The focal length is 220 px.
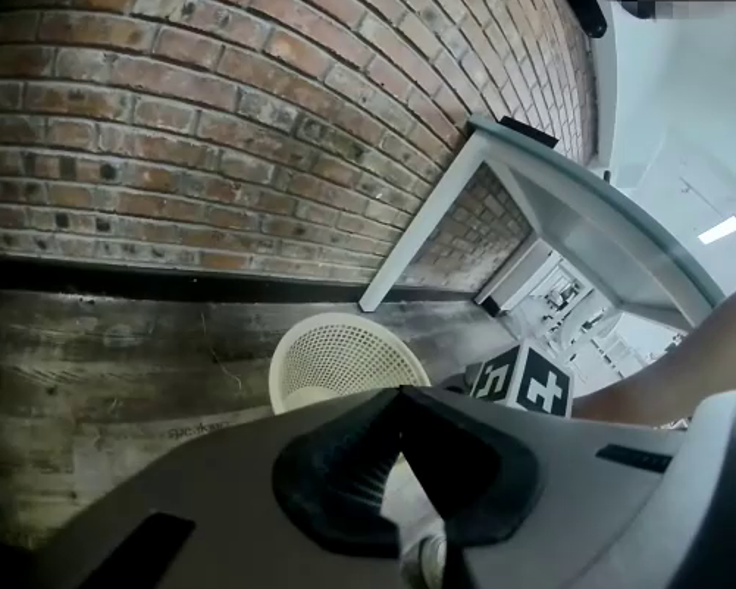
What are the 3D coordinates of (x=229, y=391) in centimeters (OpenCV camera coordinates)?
(-31.1, 21.7, 44.3)

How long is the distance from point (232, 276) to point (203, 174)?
0.885 ft

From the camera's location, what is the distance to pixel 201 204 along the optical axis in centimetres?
38.8

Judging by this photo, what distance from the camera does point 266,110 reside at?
12.42 inches

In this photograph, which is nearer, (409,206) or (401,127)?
(401,127)

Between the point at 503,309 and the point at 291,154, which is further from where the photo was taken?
the point at 503,309

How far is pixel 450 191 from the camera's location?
1.912ft

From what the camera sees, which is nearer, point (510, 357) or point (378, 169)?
point (510, 357)

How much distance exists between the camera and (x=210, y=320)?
0.53m

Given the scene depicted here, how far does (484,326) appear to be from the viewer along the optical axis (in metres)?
1.37

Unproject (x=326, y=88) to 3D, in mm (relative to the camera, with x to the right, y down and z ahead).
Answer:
(-90, -389, 325)

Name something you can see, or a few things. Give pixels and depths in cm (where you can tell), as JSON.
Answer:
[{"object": "cream mesh trash bin", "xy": [335, 354]}, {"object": "white table leg", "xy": [423, 237], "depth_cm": 68.4}]

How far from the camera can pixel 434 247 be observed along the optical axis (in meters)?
0.87

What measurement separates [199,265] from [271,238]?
19.1 centimetres

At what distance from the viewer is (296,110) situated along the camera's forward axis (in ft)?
1.11

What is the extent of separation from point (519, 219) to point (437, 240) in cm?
65.4

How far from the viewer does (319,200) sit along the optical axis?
1.673 ft

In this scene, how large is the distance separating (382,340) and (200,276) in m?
0.47
